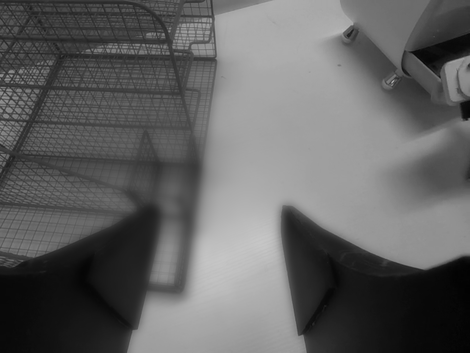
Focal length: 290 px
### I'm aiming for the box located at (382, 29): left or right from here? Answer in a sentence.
In this image, the box located at (382, 29) sits on the gripper's right.

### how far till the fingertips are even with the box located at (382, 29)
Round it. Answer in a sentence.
The box located at (382, 29) lies ahead of the gripper tips, along the gripper axis, by 13 inches.

